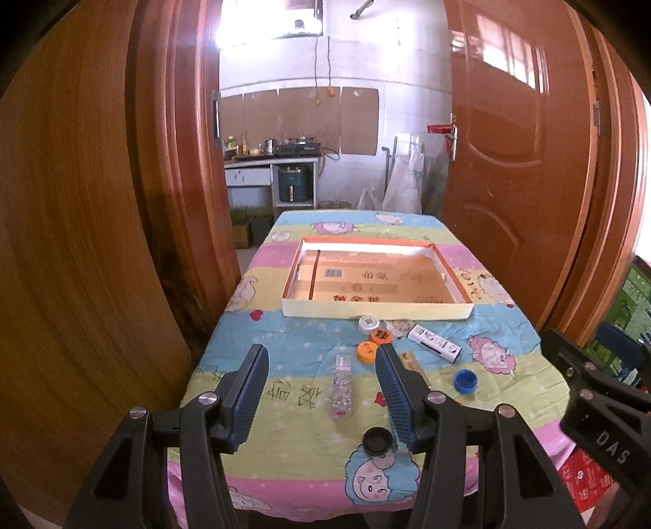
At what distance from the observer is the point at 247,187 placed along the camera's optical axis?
2.014m

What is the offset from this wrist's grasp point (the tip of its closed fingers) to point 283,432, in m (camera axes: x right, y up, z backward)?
(-0.040, -0.116, -0.091)

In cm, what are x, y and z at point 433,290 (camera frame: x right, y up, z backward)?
(20.1, -1.1, -42.5)

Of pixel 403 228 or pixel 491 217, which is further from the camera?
pixel 491 217

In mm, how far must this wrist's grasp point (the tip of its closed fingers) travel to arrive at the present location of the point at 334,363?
184

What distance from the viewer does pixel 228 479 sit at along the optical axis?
0.560 feet

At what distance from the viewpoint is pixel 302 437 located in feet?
0.713

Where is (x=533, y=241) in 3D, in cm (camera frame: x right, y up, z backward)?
(64.3, 13.4, -55.7)

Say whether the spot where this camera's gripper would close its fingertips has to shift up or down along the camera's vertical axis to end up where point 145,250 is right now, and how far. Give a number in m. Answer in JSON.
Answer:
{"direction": "up", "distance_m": 0.071}

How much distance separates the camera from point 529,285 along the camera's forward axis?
58.4 centimetres

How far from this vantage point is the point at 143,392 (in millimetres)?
199

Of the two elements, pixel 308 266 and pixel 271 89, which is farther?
pixel 271 89

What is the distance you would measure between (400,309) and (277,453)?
253 mm

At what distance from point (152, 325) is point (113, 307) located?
0.211 ft

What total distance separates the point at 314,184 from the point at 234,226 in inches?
29.72

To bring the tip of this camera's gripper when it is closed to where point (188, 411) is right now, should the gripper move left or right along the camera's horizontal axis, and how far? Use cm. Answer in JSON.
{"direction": "left", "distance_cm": 4.4}

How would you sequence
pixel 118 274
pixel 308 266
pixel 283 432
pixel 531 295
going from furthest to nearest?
1. pixel 531 295
2. pixel 308 266
3. pixel 283 432
4. pixel 118 274

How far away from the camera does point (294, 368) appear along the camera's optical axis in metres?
0.294

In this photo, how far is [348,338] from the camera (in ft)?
1.111

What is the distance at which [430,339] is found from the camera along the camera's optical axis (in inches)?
12.40

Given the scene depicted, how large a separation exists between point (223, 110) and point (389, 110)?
5.099 ft

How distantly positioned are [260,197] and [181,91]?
1962 mm

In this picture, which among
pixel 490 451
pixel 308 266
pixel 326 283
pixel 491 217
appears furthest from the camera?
pixel 491 217

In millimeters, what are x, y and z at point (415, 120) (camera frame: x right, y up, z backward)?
(847, 1512, -1829)

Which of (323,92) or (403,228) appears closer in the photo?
(403,228)

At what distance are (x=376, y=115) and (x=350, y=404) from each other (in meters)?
2.336

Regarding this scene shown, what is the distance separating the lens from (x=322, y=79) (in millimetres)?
1666
